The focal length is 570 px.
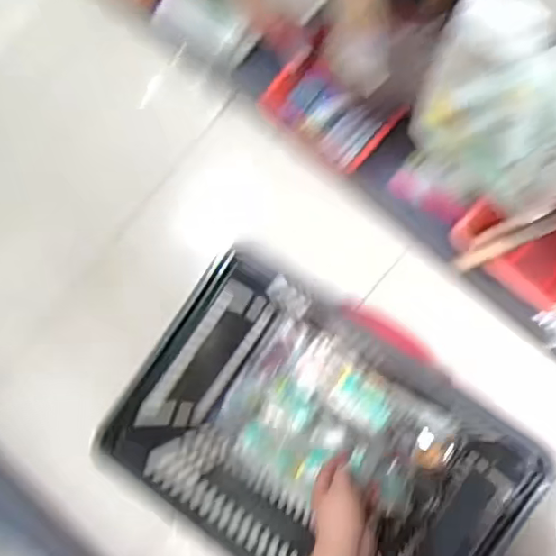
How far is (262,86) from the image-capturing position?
135.8cm

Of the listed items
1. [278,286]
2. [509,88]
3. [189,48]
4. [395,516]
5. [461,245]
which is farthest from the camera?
[189,48]

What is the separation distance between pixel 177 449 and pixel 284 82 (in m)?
0.854

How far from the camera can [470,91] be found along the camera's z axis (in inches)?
29.77

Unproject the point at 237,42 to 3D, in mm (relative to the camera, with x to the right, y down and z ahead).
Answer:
(-84, -508, 1320)

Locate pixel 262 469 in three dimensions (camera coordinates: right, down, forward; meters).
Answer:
(-0.023, 0.294, 0.861)

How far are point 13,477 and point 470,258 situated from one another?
49.23 inches

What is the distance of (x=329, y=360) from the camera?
86.9 centimetres

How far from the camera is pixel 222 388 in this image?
3.067 feet

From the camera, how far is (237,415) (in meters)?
0.929

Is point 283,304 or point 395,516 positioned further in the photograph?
point 283,304

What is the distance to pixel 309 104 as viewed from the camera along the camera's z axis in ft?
4.305

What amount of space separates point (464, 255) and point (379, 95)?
36.9cm

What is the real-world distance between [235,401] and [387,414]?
0.254 m

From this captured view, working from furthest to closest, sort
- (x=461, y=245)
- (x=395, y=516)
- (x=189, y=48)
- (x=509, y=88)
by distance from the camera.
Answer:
(x=189, y=48) > (x=461, y=245) > (x=395, y=516) > (x=509, y=88)

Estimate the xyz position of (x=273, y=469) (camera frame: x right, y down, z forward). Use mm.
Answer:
(-7, 295, 859)

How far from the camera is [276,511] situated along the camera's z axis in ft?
2.750

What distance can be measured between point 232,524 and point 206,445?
173 mm

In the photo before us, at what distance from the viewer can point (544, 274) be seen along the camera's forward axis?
3.908ft

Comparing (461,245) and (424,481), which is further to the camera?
(461,245)

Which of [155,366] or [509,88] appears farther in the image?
[155,366]

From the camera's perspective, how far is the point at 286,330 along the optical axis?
3.103 feet

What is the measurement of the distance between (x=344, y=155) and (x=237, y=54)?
317 millimetres
